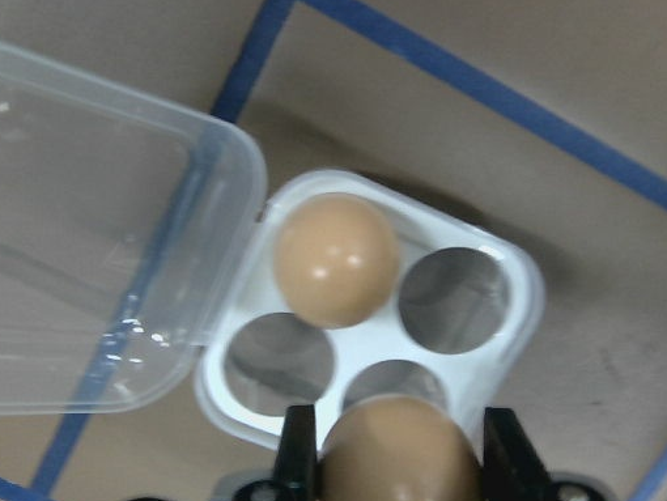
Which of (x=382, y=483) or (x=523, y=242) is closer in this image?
(x=382, y=483)

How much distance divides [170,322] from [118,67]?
105mm

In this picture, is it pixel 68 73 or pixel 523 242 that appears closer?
pixel 68 73

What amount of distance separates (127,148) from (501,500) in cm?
18.6

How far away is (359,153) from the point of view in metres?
0.25

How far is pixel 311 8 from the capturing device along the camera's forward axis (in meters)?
0.23

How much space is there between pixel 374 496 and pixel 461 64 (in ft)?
0.56

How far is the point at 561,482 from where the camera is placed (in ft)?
0.37

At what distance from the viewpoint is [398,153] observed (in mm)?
247

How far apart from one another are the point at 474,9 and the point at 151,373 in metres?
0.20

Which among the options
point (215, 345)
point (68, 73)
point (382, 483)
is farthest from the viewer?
point (215, 345)

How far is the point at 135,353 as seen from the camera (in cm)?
26.2

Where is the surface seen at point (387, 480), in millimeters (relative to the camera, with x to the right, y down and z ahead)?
(12, 51, 133)

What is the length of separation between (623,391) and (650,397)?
14 mm

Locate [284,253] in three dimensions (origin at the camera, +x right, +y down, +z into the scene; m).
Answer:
(-0.018, 0.001, 0.228)

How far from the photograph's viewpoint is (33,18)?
0.23m

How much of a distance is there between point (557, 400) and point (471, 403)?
43mm

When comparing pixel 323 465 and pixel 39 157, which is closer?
pixel 323 465

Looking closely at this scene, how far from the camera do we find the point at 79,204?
0.24 metres

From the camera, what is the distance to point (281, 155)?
24.4 centimetres

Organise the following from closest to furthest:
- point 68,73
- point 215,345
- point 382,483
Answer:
point 382,483 < point 68,73 < point 215,345

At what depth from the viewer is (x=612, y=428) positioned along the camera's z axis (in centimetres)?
28.7

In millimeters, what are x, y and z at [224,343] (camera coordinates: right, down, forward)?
(-46, 39, 257)
